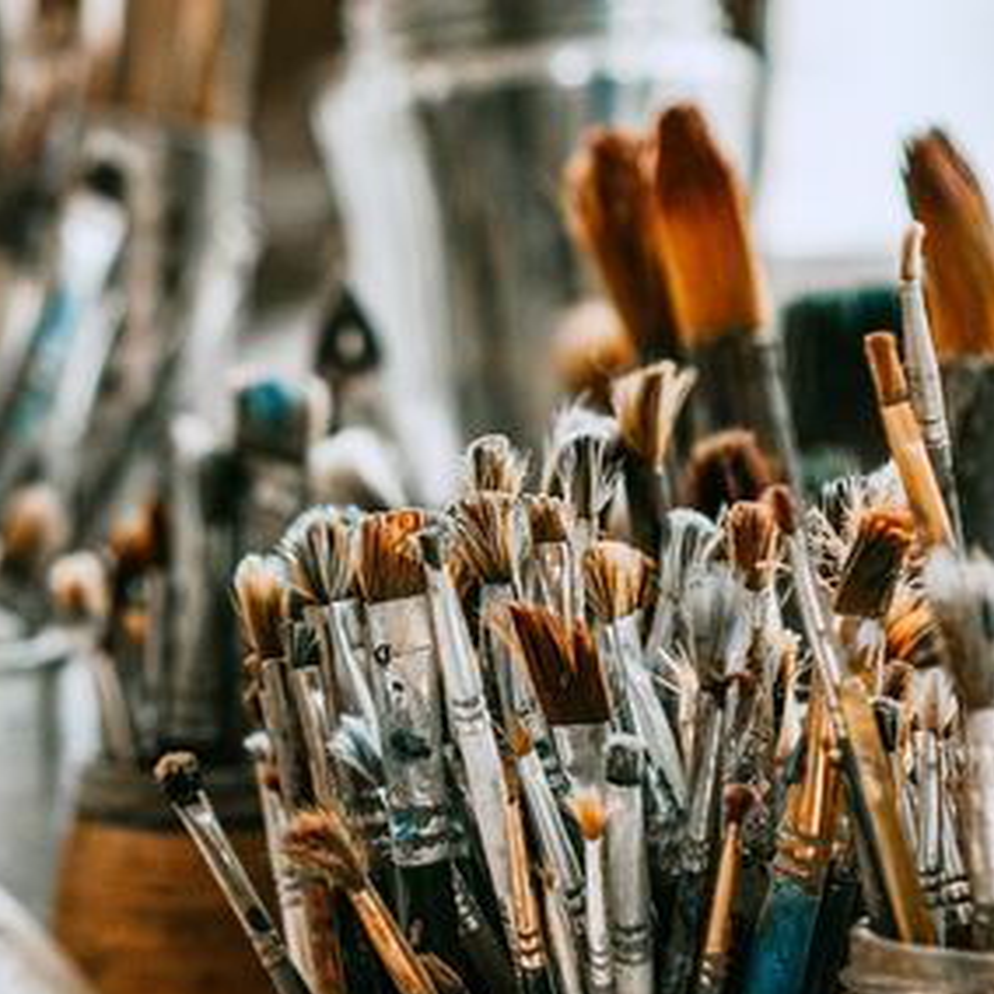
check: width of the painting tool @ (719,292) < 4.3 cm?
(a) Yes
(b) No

a

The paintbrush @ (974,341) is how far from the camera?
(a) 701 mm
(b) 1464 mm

a

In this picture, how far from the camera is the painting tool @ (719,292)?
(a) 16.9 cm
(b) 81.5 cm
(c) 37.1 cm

b

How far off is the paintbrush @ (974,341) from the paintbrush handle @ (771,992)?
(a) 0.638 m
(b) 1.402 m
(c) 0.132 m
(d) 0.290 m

c

